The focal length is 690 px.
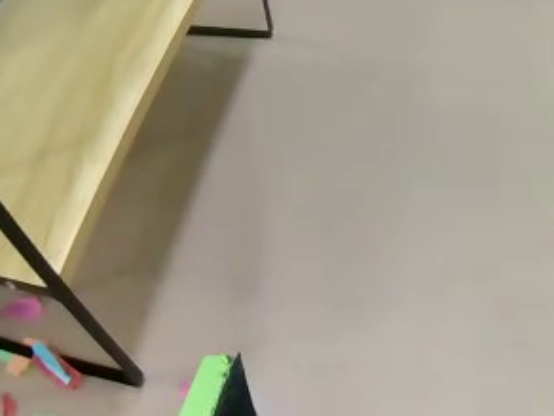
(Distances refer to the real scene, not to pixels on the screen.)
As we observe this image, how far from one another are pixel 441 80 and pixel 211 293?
30.9 cm

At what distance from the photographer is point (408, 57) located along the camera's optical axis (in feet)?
2.256

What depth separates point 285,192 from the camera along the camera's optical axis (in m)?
0.616

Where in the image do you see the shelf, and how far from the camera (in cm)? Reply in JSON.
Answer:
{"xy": [23, 50], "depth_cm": 54.0}

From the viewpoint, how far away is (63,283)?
407 mm

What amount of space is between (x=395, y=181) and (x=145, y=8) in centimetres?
26.3

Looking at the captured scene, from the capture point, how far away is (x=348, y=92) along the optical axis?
675mm

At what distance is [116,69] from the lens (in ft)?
1.656

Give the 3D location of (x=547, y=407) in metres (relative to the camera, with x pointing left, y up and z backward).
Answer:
(-0.195, -0.151, -0.468)

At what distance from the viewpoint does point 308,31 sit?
734 millimetres

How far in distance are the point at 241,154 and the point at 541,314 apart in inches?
12.12

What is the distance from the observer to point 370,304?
54.1 centimetres

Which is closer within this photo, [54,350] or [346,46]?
[54,350]

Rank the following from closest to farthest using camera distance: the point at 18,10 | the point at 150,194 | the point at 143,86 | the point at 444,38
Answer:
the point at 143,86, the point at 18,10, the point at 150,194, the point at 444,38

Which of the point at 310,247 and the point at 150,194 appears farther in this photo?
the point at 150,194

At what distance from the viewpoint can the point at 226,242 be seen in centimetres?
59.7

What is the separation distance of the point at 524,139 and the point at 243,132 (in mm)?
268

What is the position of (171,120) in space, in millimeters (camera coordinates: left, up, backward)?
(108, 86, -690)
